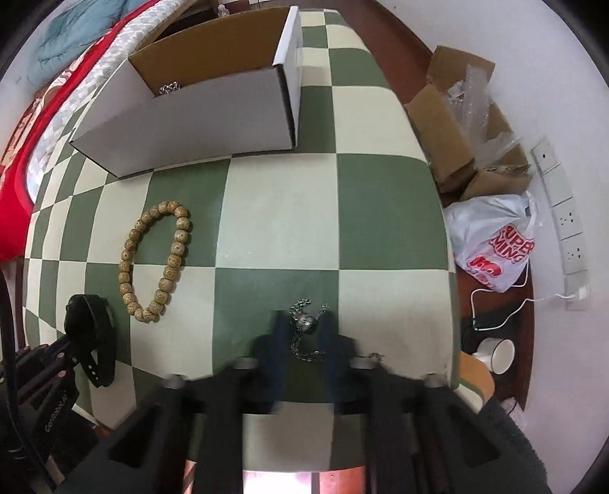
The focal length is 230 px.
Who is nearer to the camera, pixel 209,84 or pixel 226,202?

pixel 209,84

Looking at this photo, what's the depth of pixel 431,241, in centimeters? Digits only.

13.2

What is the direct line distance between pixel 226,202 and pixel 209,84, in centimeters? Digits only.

7.8

